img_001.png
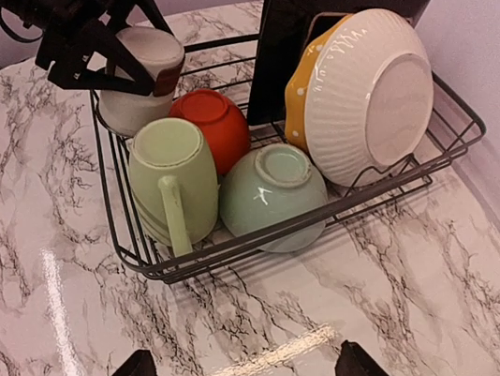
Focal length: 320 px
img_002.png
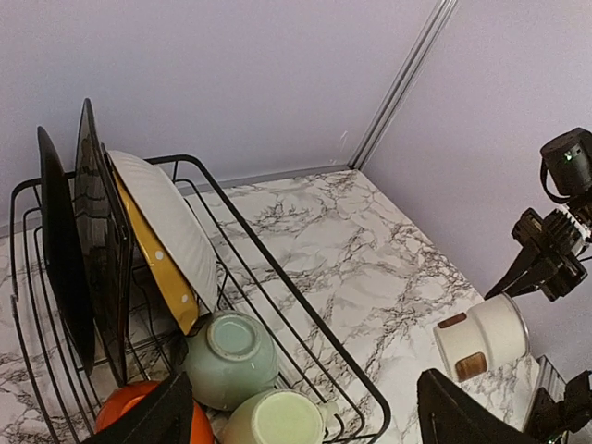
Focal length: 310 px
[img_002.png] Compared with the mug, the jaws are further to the left in the image.
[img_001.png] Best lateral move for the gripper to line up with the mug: left.
